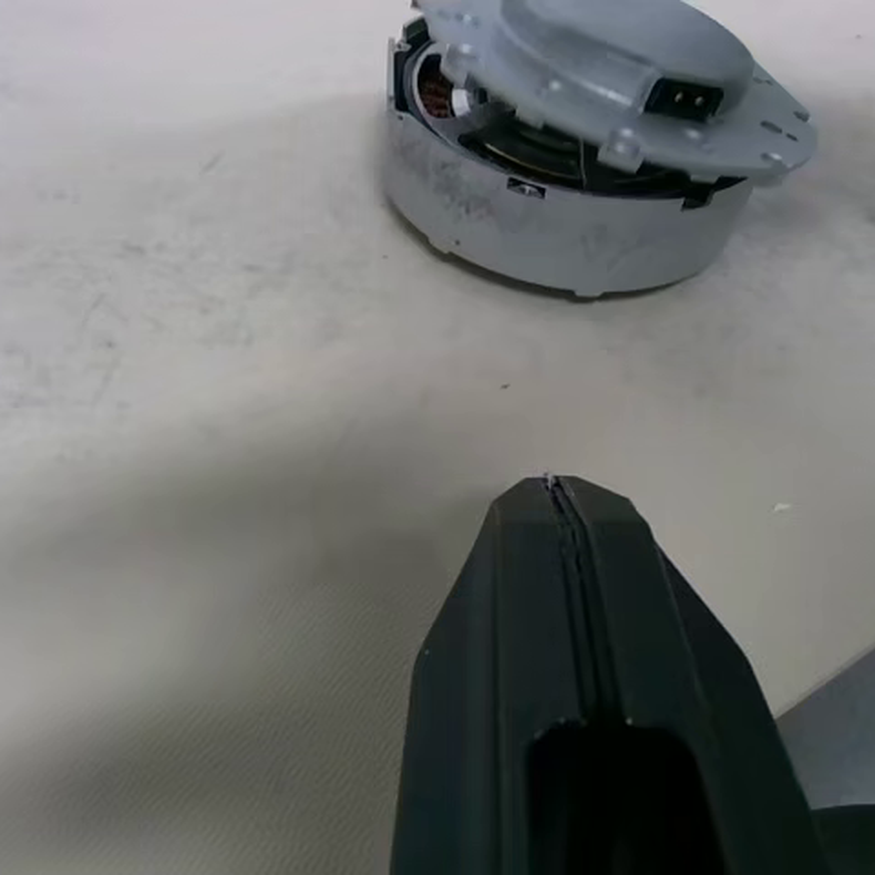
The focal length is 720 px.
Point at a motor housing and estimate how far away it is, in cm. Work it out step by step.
Pixel: (564, 230)
Opposite edges: (383, 149), (813, 149)
Apparent size = 813 - 383 = 430 px
Physical size ≈ 9.4 cm
Distance from the camera = focal length * physical size / apparent size = 720 * 9.4 / 430 = 15.7 cm
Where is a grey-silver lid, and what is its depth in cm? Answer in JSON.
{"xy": [609, 75], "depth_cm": 14.0}
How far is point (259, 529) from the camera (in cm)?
11.0
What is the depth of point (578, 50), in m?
0.140
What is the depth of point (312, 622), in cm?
10.2
